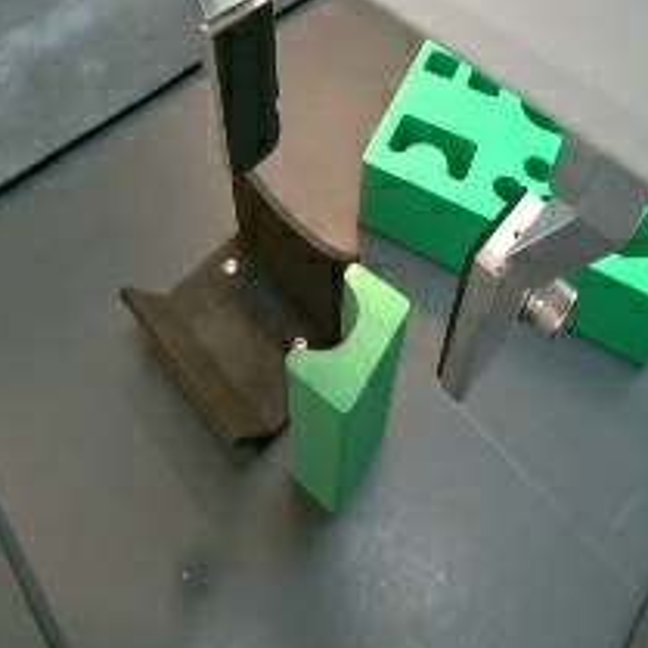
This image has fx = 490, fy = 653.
Please determine how far apart the point at 35,305 and the dark fixture located at 230,314 are. [inches] Digits only.
5.9

Please determine how far apart the point at 364,389 and the point at 603,48 are. [inches] Digits only.
6.5

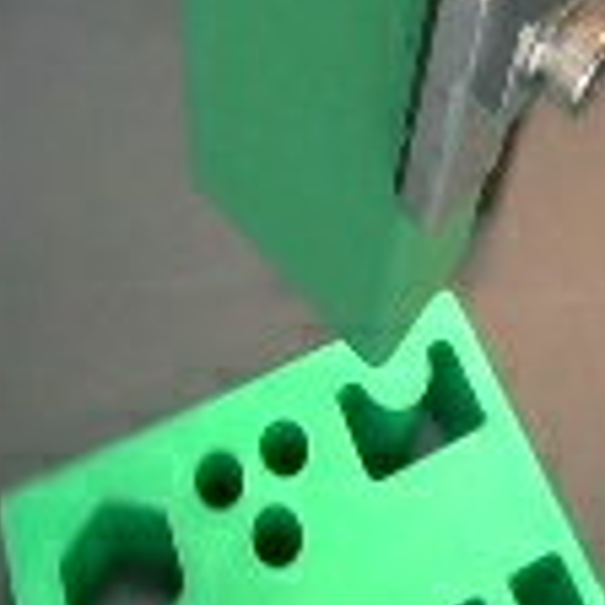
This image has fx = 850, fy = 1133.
Please determine how far apart the point at 591,240 and the point at 445,564 are. [inches] Digits only.
8.4

Please determine how far apart the point at 72,29 and the point at 175,413 are. [inches] Digits only.
9.1

